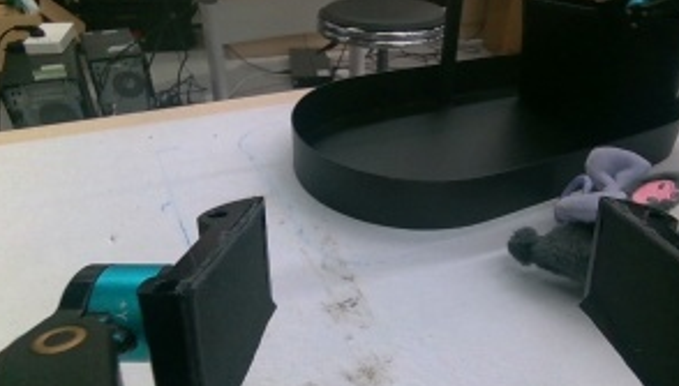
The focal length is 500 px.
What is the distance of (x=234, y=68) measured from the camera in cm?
238.7

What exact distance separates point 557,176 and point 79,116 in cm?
132.5

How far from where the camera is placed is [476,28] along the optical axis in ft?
8.937

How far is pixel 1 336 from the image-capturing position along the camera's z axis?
20.8 cm

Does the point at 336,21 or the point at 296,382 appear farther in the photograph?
the point at 336,21

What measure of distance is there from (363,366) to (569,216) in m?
0.115

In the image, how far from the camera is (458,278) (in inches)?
9.10

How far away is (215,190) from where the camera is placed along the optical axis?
0.986 ft

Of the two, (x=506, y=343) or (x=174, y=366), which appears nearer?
(x=174, y=366)

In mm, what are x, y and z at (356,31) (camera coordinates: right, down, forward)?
(41, -348, 1111)

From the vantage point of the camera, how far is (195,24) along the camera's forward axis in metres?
2.494

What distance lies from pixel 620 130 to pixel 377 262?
0.239 metres

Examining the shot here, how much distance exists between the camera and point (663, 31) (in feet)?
1.059

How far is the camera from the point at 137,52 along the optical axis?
1.528 m

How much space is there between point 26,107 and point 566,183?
134.5 cm

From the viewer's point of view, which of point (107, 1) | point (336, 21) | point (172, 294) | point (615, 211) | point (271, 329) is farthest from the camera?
point (107, 1)

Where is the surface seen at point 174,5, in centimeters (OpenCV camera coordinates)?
(-74.7, -85.2, 243.0)

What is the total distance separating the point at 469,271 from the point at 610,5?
0.216 meters

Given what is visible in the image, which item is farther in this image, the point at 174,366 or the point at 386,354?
the point at 386,354

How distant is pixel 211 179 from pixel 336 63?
2013 millimetres

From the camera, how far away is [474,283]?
22.9 cm

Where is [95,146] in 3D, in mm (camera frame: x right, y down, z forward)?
(-159, -30, 348)

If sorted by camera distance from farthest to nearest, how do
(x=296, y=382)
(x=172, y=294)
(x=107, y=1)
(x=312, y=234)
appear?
1. (x=107, y=1)
2. (x=312, y=234)
3. (x=296, y=382)
4. (x=172, y=294)
